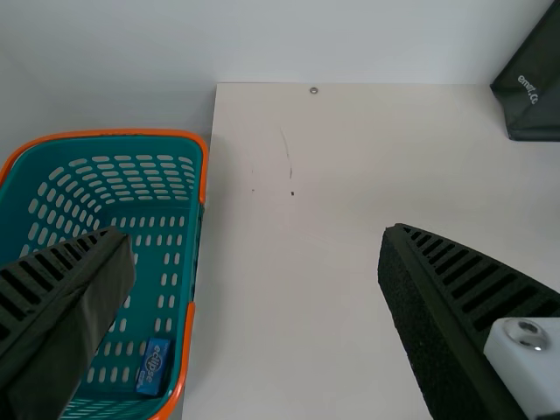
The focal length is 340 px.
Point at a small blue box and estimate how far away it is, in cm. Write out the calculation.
Pixel: (153, 368)
Edges: (140, 363), (164, 369)
Apparent span = sqrt((164 - 140)**2 + (369 - 363)**2) = 25 px
Actual span ~ 3.8 cm
Distance = focal length * actual span / apparent span = 340 * 3.8 / 25 = 51.7 cm
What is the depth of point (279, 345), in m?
0.406
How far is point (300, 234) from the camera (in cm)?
47.3
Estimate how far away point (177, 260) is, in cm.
59.8
